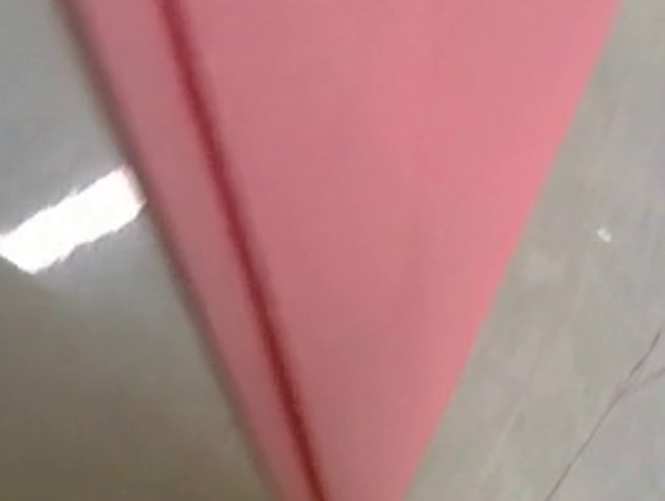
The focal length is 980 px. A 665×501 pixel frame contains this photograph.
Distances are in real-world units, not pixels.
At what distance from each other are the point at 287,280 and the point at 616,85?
1.63 inches

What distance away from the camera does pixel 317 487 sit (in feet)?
0.273

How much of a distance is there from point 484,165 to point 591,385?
3.6cm

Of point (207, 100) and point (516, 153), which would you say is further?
point (516, 153)

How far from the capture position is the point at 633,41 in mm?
94

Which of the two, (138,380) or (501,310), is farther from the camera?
(501,310)

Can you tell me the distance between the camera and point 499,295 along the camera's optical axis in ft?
0.301

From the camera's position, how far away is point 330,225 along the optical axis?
75 millimetres

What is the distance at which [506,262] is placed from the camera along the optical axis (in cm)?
9.1

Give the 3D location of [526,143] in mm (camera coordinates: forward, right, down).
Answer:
(88, 17, -10)

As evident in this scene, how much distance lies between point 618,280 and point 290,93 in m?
0.052

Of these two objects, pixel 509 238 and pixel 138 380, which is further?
pixel 509 238

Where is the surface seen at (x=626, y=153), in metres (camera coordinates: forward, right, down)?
(0.099, 0.030, -0.010)

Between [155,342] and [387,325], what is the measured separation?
23 millimetres

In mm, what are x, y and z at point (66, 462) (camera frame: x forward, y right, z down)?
(65, -18, 14)

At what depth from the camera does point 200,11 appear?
0.062 meters

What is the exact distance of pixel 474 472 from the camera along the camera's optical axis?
9.8cm

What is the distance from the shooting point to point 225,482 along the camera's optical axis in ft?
0.248

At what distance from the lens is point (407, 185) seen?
0.079 metres
